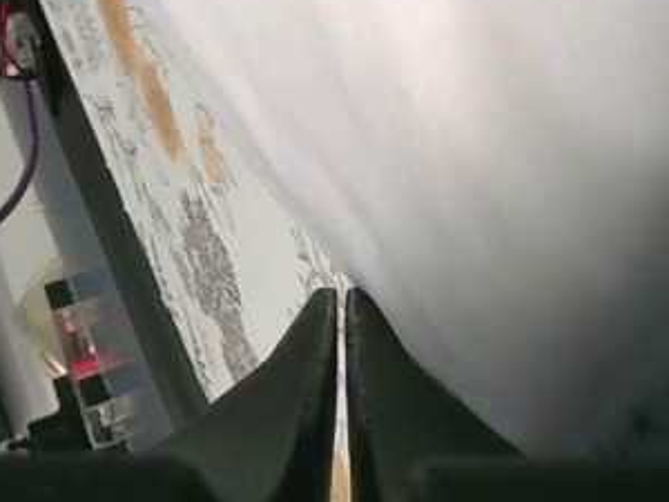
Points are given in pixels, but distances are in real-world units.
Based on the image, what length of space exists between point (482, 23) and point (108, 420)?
84.2 cm

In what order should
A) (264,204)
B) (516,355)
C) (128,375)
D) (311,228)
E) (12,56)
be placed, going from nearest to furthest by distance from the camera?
(516,355)
(311,228)
(264,204)
(12,56)
(128,375)

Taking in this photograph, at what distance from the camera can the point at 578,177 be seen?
0.284ft

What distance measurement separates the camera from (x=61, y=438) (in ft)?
3.601

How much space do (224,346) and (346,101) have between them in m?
0.159

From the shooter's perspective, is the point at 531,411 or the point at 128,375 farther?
the point at 128,375

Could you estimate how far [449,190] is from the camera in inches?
4.41

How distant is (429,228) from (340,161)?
2.5 centimetres

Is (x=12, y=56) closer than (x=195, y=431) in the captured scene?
No

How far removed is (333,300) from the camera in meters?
0.140

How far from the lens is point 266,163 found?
17.0 cm

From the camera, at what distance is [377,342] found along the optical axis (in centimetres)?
11.6

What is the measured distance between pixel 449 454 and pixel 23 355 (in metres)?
2.491

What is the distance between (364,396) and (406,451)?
1.7 cm

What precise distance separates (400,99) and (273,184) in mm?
62

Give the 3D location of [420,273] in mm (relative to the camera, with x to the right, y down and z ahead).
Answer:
(13, 3, 128)

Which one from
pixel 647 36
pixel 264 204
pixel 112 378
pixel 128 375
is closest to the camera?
pixel 647 36

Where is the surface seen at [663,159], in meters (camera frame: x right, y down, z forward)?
(0.028, -0.008, 0.075)

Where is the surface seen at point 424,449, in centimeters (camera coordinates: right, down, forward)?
(0.8, 1.8, 8.2)

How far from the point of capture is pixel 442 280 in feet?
0.401

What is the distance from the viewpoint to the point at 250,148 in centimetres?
17.5

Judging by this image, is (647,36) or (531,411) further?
(531,411)

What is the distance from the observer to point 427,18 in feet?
0.334
